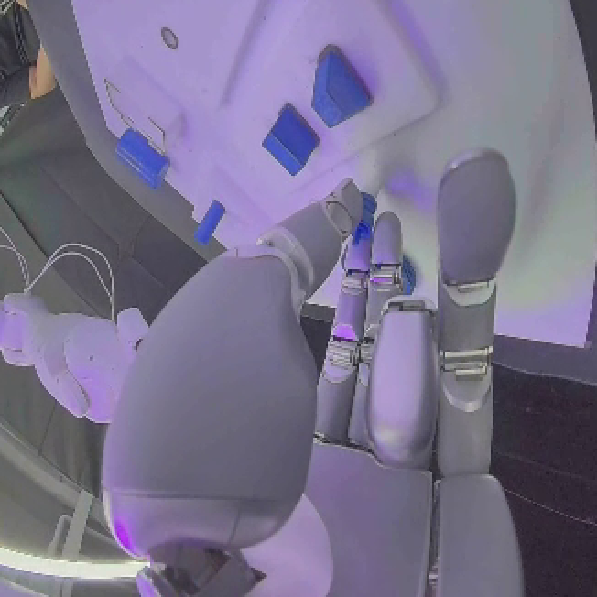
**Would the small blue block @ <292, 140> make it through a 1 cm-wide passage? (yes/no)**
no

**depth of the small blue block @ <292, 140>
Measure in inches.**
4.2 in

